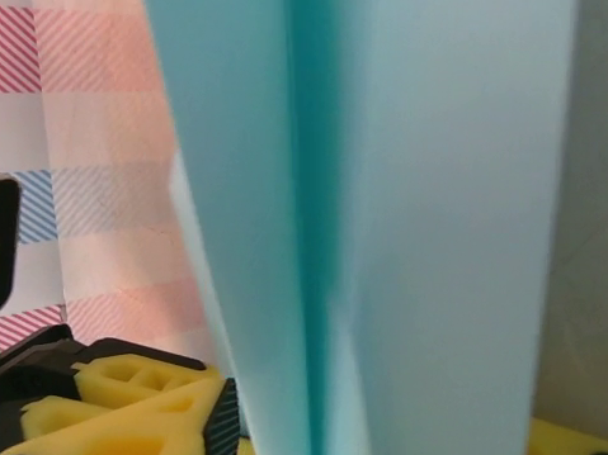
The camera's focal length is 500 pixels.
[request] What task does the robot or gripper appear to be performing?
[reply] Handling a pale blue object
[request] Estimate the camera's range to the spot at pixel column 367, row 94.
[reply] 78 mm
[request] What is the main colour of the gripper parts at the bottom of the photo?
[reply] Yellow
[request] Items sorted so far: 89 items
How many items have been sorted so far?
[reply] 89 items
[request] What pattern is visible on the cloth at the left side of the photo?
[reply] The cloth has a checked pattern with patches of red and blue diagonal stripes.
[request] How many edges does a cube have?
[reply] A cube has twelve edges.
